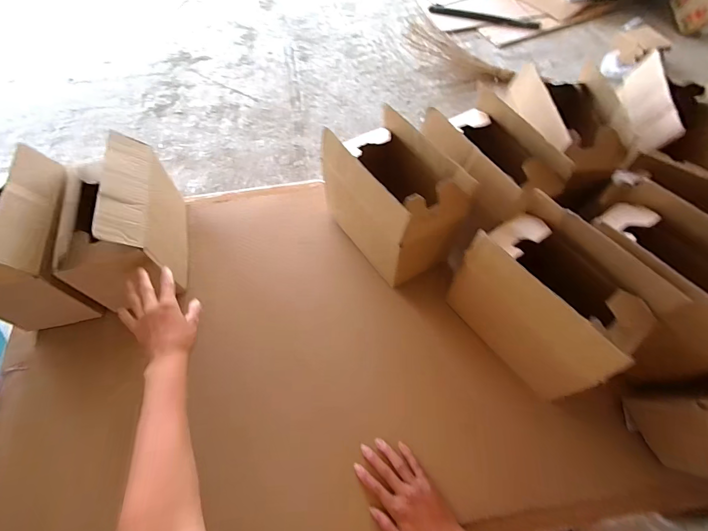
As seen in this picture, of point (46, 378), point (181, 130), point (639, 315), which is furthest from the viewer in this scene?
point (181, 130)

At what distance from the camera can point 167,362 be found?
441mm

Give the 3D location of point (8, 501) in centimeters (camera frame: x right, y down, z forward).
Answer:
(-51.1, 34.8, 52.6)

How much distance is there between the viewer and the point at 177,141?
6.333 feet

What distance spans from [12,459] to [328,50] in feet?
8.23

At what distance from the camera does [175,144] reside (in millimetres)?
1918

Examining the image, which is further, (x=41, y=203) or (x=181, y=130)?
(x=181, y=130)

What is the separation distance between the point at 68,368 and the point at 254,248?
376mm

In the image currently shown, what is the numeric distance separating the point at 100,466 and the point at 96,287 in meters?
0.29

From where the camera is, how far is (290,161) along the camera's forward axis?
74.29 inches

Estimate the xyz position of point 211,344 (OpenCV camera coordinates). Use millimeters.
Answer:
(-267, 149, 669)

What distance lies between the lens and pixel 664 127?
0.58m

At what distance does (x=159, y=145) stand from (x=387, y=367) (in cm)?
182.1

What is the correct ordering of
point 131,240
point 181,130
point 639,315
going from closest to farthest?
point 639,315 < point 131,240 < point 181,130

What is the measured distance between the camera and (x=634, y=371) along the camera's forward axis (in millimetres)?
553

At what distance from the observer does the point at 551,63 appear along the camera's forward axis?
228.1 centimetres

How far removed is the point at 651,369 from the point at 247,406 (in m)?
0.68

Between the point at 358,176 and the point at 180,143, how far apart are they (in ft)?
5.75

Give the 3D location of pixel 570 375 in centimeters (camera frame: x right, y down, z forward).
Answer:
(29.2, 14.9, 48.1)

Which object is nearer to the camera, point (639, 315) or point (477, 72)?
point (639, 315)

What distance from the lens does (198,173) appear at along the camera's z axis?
6.023 feet

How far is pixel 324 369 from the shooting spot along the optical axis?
75.0cm

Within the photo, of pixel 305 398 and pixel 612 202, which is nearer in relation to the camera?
pixel 612 202
